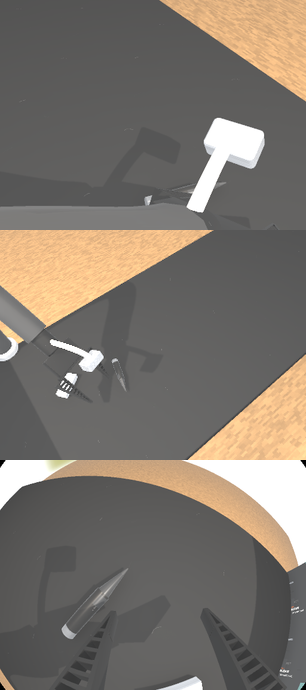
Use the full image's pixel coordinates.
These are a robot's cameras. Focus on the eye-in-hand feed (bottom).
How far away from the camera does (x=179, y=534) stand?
187 mm

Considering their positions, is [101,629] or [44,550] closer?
[101,629]

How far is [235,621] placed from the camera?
14.5cm

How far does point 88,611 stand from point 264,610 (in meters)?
0.316

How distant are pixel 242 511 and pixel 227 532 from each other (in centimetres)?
245.0

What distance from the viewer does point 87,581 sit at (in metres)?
0.141

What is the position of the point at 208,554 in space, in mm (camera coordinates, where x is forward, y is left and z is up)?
(181, -94, 35)

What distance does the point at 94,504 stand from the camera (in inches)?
7.73

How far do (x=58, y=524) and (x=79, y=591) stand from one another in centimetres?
16.2

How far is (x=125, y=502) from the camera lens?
204mm

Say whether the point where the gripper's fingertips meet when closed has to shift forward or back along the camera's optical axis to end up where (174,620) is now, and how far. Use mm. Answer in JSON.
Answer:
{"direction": "forward", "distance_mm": 34}

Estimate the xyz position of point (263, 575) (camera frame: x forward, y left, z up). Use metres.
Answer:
(0.189, -0.267, -0.002)

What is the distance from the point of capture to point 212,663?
119mm

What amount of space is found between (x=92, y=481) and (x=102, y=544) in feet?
0.884

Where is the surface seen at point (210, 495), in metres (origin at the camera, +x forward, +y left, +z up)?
(1.545, -1.021, 1.402)

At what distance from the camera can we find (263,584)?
0.590 ft

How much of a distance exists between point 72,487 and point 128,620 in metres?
0.398

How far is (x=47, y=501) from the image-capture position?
19.9cm

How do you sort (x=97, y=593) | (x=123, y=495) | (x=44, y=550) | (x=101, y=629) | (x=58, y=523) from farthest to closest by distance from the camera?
(x=123, y=495), (x=58, y=523), (x=44, y=550), (x=97, y=593), (x=101, y=629)

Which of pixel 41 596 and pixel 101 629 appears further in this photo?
pixel 41 596

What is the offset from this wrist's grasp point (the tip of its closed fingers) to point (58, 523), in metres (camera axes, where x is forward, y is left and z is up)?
(0.066, 0.207, 0.148)

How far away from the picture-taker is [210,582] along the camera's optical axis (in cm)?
16.3

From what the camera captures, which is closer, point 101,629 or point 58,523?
point 101,629

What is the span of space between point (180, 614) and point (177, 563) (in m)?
0.073

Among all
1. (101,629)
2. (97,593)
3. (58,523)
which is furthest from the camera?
(58,523)

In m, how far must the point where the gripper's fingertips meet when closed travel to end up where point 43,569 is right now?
0.202
